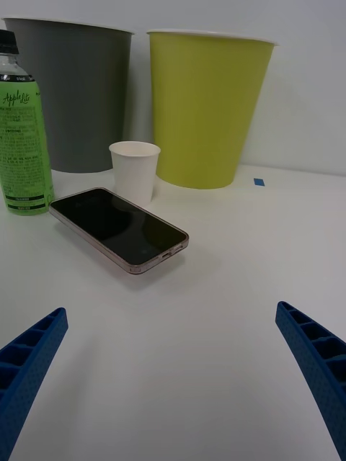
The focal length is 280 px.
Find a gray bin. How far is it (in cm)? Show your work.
Position in the image: (79, 94)
Endpoints: (56, 170), (68, 23)
Size in pixels = √((68 - 56)² + (170 - 23)²) = 147 px
True size ≈ 23.1 cm
Depth = focal length · true size / size in pixels = 280 · 23.1 / 147 = 44.0 cm
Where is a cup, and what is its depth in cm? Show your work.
Position in the image: (134, 169)
Endpoints: (112, 169), (154, 177)
Size in pixels = √((154 - 112)² + (177 - 169)²) = 43 px
True size ≈ 6.0 cm
Depth = focal length · true size / size in pixels = 280 · 6.0 / 43 = 39.1 cm
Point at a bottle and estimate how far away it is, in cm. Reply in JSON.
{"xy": [22, 137], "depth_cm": 32.5}
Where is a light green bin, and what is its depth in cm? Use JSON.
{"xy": [206, 108], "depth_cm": 42.6}
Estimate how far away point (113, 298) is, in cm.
26.5
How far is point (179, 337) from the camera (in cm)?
23.4
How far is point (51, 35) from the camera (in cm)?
39.0
